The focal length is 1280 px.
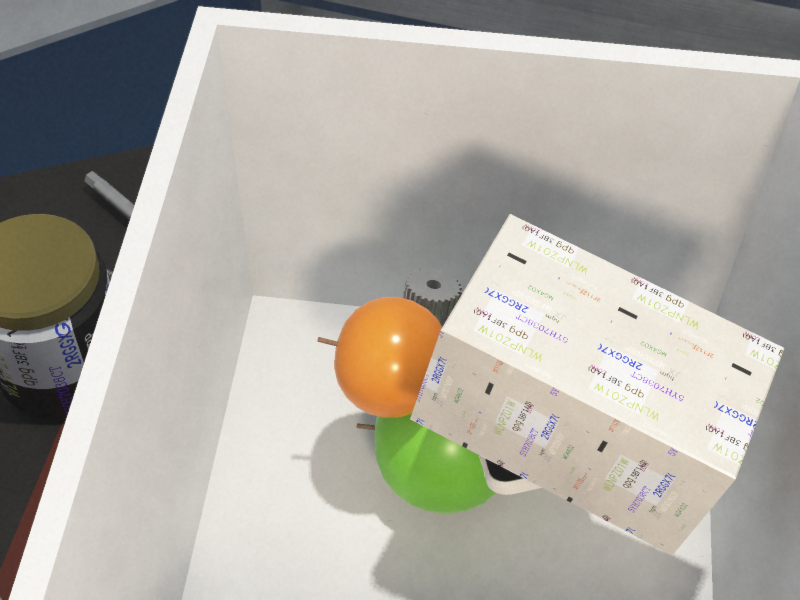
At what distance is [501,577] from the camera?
2.226 ft

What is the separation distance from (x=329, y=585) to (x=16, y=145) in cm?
133.5

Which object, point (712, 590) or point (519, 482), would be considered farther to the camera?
point (712, 590)

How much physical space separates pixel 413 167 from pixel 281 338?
15.2cm

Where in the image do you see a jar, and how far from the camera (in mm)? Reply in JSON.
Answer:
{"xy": [46, 310], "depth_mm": 657}

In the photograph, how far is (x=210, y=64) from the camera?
608mm

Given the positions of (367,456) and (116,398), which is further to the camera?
(367,456)

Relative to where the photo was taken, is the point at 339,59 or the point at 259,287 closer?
the point at 339,59

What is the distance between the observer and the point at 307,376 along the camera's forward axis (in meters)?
0.753

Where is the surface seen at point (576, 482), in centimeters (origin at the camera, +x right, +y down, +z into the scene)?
(7.6, 7.8, 54.8)

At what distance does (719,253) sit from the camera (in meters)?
0.704

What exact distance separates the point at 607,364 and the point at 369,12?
1.338 metres

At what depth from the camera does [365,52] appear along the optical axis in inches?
24.27

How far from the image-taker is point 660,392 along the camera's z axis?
512 millimetres

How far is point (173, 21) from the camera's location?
6.595 feet

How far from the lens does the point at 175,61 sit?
1.956 m

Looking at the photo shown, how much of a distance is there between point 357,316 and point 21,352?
18.8cm

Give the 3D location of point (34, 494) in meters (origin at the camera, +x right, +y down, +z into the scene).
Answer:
(-0.202, 0.108, 0.707)
